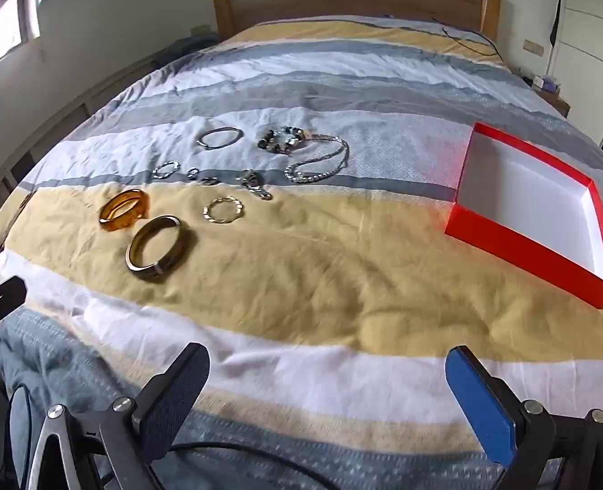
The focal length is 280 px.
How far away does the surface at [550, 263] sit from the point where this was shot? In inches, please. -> 6.6
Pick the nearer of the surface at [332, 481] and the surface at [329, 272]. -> surface at [332, 481]
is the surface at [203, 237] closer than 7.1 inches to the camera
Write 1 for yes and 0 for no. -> 0
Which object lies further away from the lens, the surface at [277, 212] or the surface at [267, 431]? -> surface at [277, 212]
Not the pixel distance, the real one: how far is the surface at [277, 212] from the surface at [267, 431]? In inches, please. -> 7.6
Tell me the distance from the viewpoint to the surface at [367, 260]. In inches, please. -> 8.7
